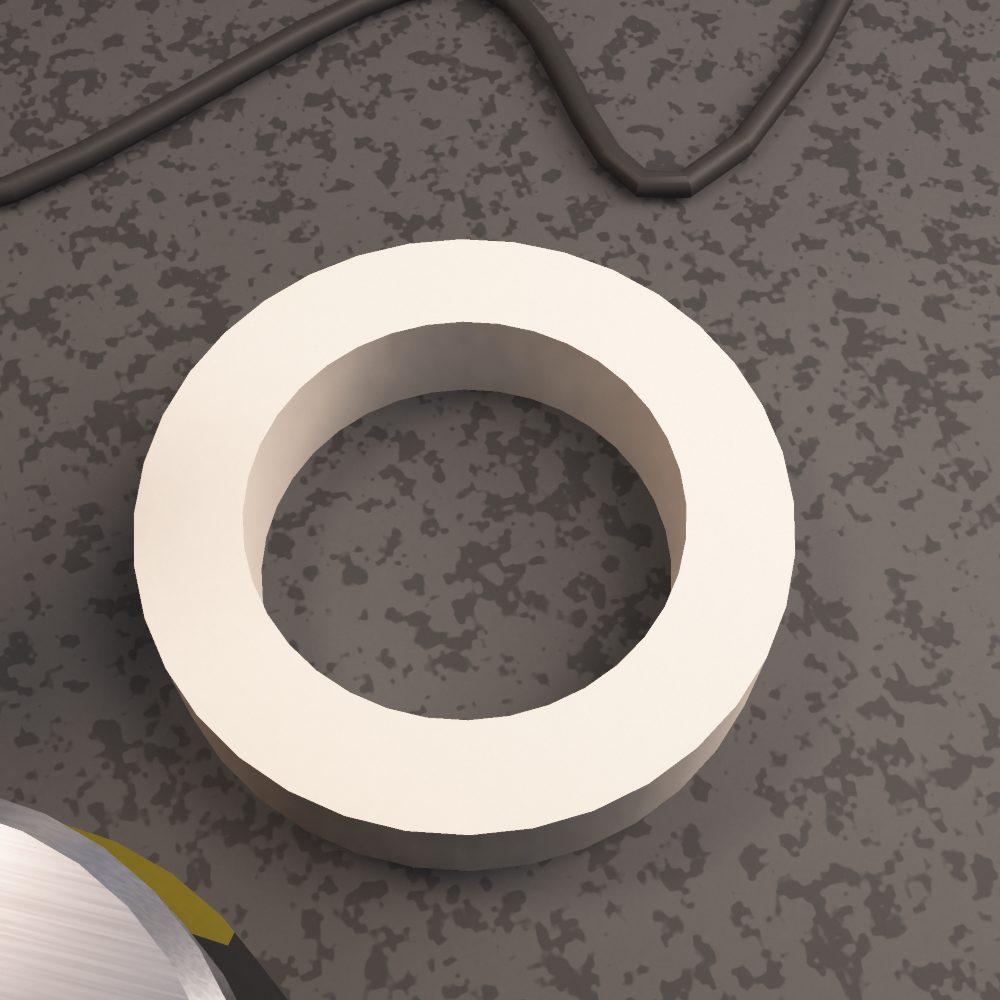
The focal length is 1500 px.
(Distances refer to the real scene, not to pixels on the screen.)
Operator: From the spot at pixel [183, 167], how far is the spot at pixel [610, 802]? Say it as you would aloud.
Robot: one hundred sixty-nine millimetres
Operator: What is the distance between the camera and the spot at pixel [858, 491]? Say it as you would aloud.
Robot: two hundred eighty-seven millimetres
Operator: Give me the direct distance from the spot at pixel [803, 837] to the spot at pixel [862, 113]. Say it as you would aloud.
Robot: one hundred sixty-two millimetres
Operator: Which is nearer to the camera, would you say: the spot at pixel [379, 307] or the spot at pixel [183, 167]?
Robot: the spot at pixel [379, 307]
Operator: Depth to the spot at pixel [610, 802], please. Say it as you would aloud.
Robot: two hundred thirty-five millimetres
